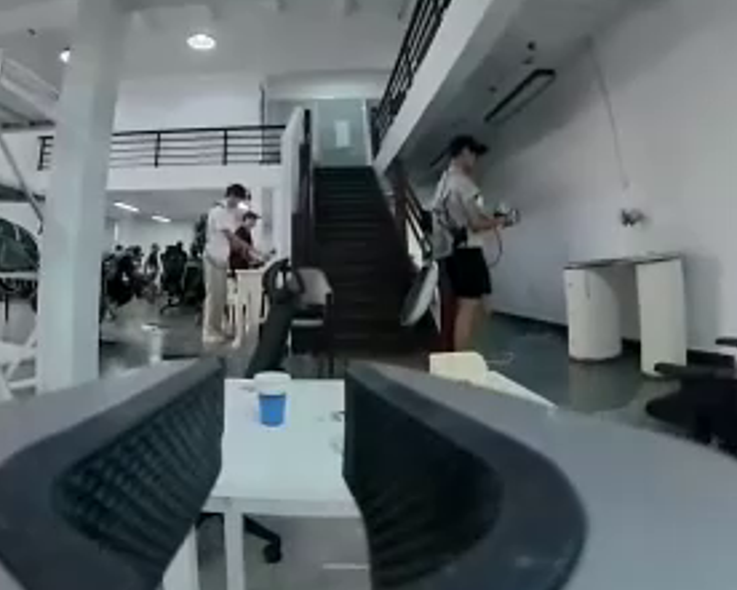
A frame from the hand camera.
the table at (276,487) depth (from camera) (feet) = 2.0
